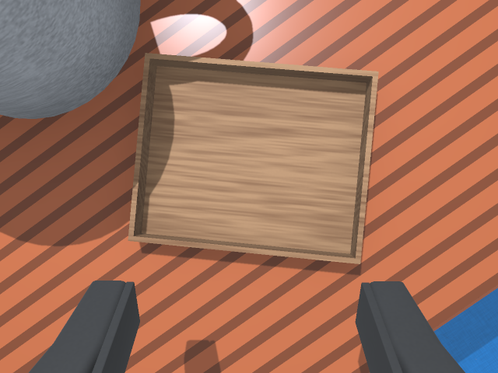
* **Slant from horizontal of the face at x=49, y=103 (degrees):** 90
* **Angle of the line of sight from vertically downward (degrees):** 3
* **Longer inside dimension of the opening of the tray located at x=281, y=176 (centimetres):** 8
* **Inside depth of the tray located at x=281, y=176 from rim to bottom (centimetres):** 1
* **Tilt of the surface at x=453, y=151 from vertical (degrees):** 90
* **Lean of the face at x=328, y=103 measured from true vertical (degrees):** 90
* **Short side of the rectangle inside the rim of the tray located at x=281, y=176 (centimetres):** 7
